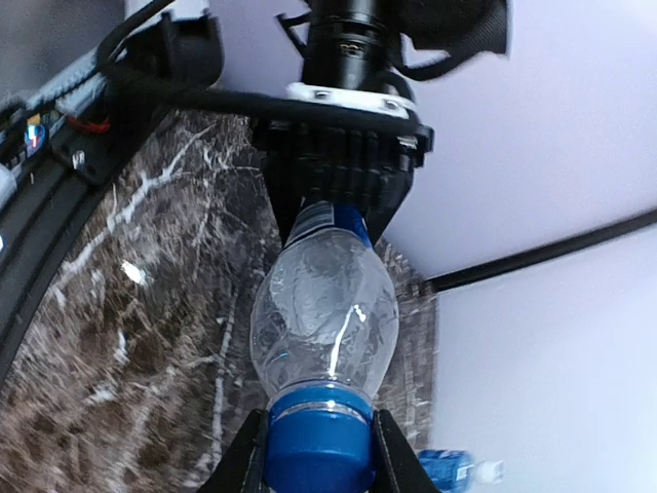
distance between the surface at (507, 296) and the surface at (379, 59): 71.5 centimetres
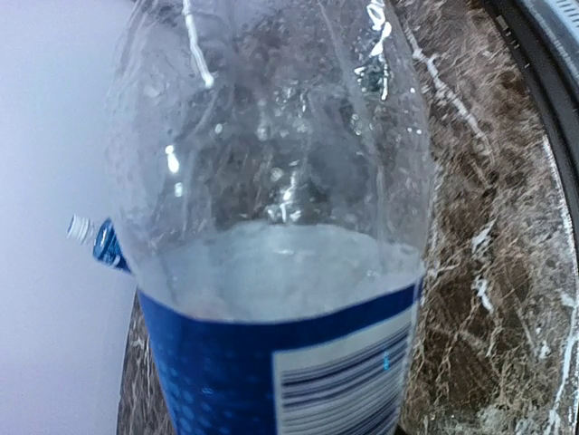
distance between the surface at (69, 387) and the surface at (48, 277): 22.7 centimetres
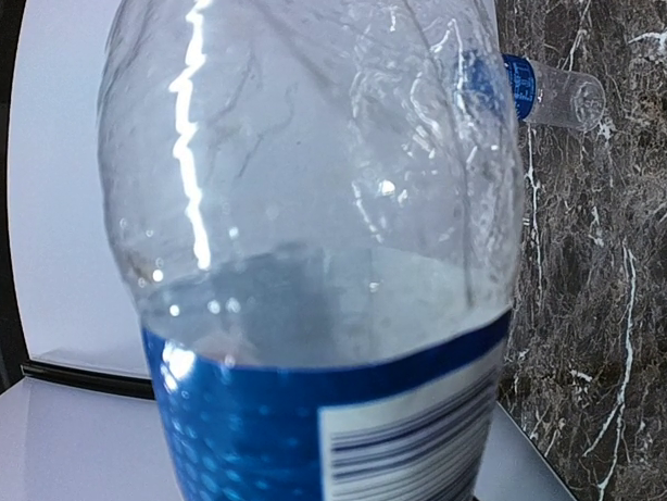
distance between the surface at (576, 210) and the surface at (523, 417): 29.3 centimetres
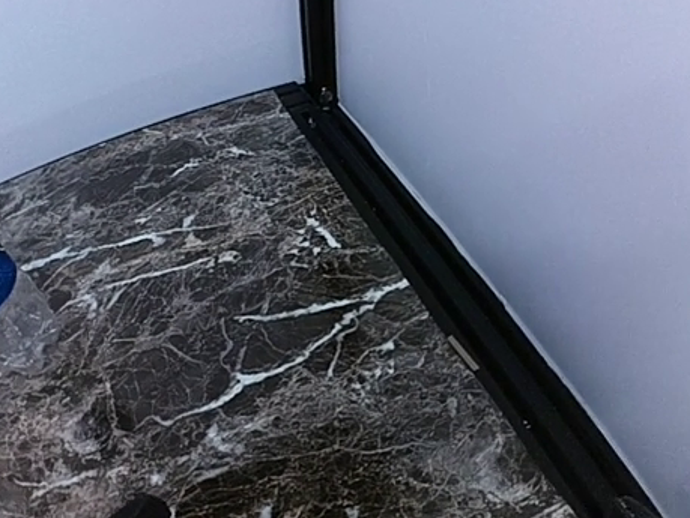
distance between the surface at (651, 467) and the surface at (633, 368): 7.0 centimetres
